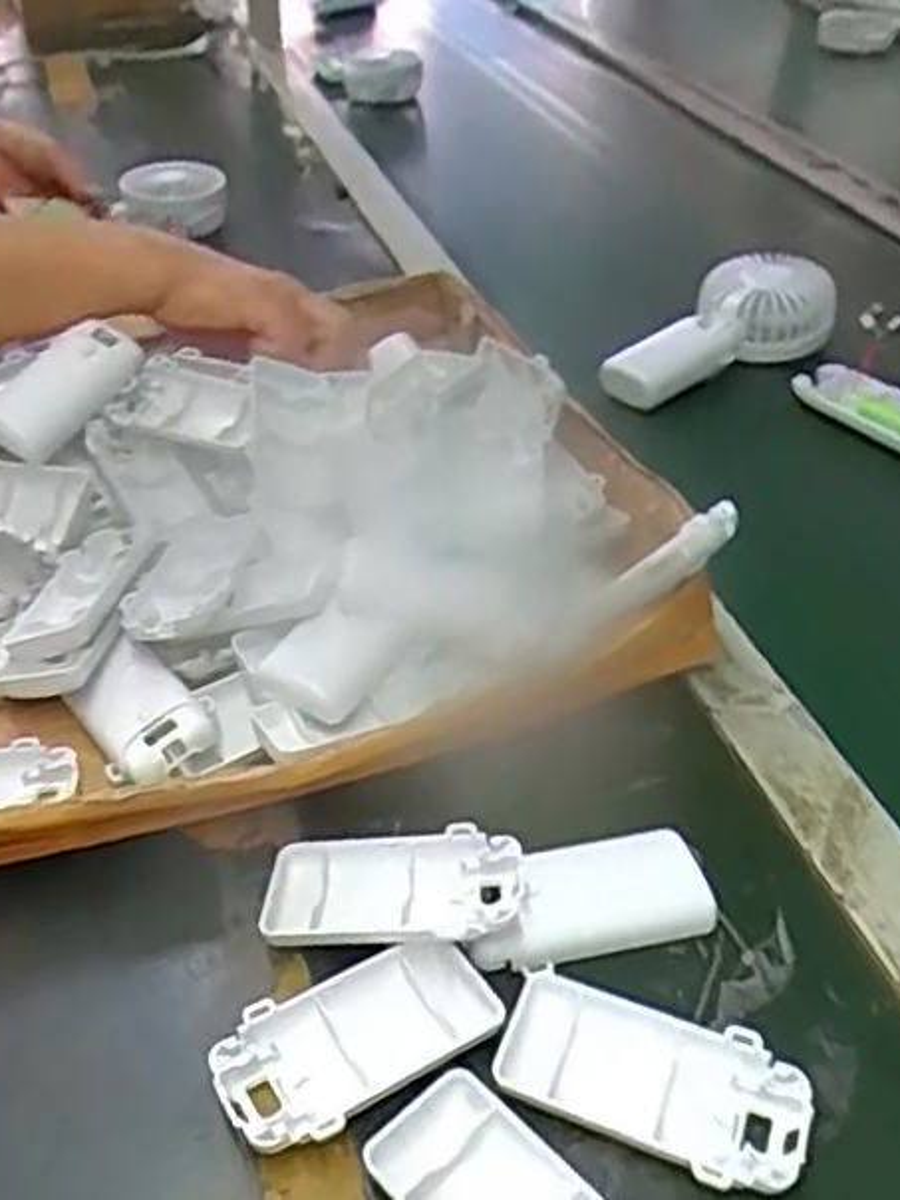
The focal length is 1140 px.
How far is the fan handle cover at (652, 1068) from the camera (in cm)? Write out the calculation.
Edge pixels: (509, 1017), (810, 1139)
Actual size: about 10.7 cm
Apparent size = sqrt((810 - 509)^2 + (1139 - 1017)^2) = 325 px
Distance = focal length * actual size / apparent size = 1140 * 10.7 / 325 = 37.5 cm
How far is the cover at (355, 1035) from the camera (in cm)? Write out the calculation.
Edge pixels: (225, 1113), (468, 959)
Actual size: about 9.8 cm
Apparent size = sqrt((468 - 225)^2 + (1113 - 959)^2) = 288 px
Distance = focal length * actual size / apparent size = 1140 * 9.8 / 288 = 38.8 cm
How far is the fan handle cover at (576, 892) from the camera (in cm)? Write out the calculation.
Edge pixels: (467, 947), (716, 900)
Actual size: about 9.5 cm
Apparent size = sqrt((716 - 467)^2 + (947 - 900)^2) = 253 px
Distance = focal length * actual size / apparent size = 1140 * 9.5 / 253 = 42.8 cm
